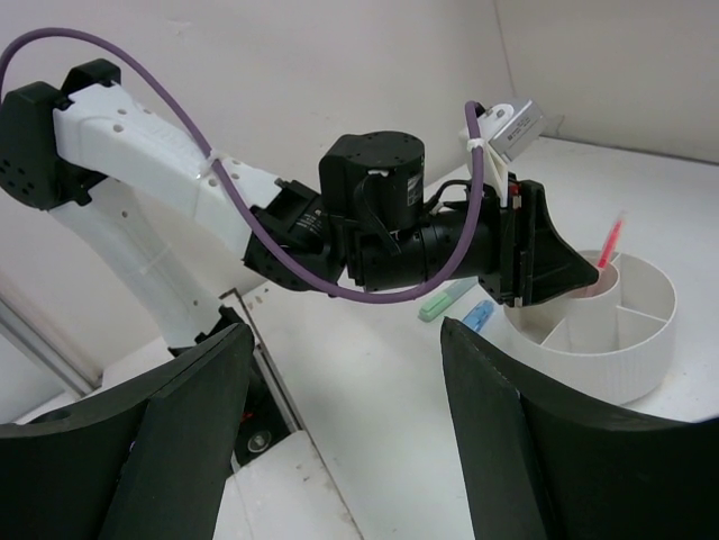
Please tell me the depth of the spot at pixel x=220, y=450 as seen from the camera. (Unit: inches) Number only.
4.5
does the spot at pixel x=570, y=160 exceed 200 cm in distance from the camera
no
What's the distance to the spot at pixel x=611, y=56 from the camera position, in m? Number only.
0.731
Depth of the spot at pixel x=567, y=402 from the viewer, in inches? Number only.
3.1
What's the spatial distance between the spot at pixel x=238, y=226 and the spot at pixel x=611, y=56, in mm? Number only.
717
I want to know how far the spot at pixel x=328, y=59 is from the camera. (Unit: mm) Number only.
778
